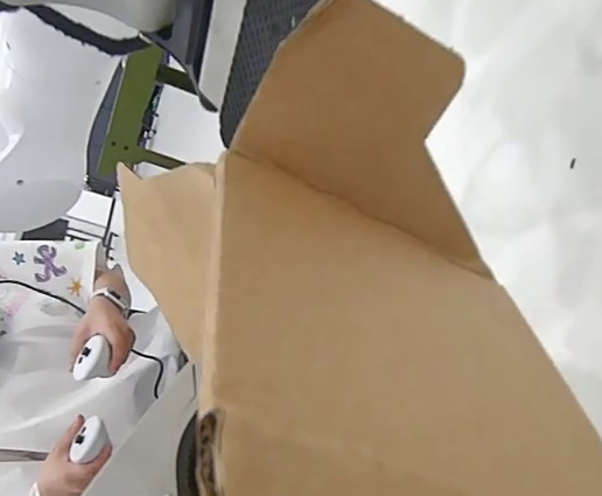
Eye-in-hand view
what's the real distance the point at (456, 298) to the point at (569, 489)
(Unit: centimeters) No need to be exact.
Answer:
approx 4 cm
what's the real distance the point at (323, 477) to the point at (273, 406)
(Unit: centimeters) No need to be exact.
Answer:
approx 1 cm
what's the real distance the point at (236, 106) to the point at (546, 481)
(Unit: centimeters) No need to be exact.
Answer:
approx 12 cm
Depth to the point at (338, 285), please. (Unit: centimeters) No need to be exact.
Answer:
Depth: 10 cm.
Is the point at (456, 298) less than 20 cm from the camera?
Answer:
Yes.
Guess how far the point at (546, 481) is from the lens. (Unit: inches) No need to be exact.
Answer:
The depth is 3 in.
